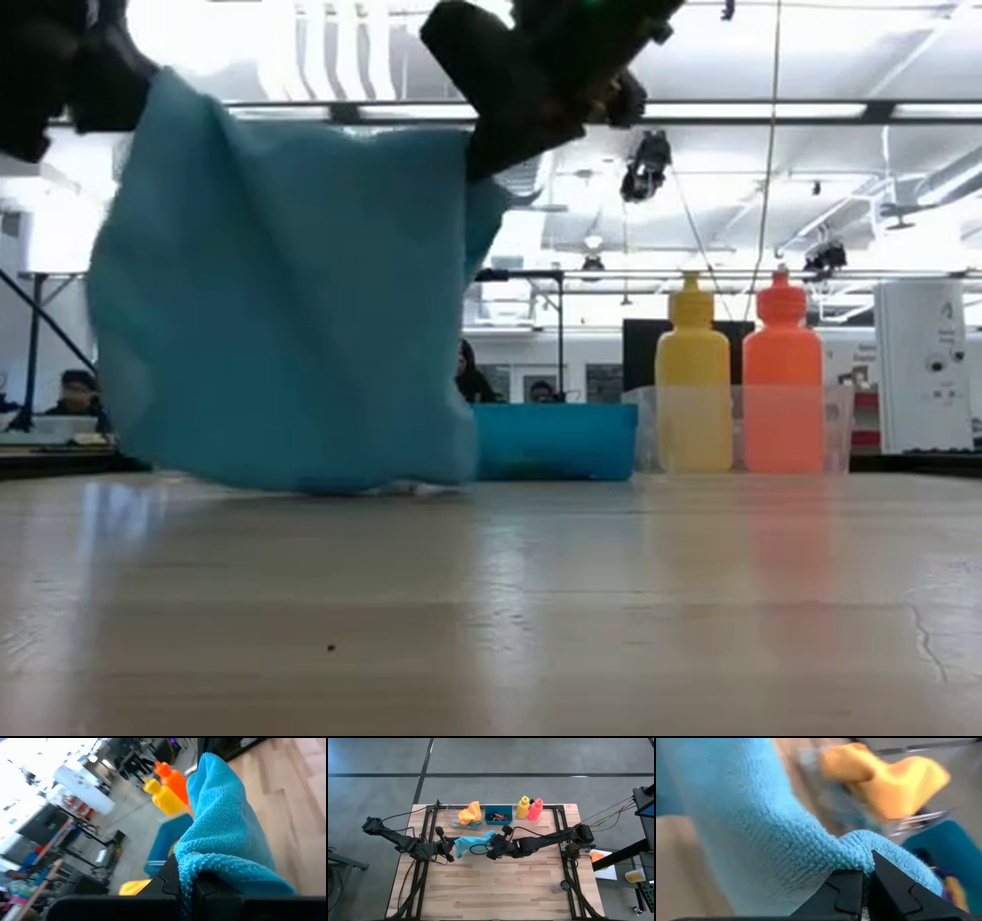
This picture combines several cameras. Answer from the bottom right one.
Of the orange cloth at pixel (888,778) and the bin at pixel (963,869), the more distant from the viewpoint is the bin.
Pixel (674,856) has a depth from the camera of 29.7 centimetres.
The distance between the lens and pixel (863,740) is 51.2 centimetres.
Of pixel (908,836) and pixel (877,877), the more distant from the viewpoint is pixel (908,836).
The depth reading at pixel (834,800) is 33.8 centimetres.
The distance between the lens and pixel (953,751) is 251.9 centimetres.
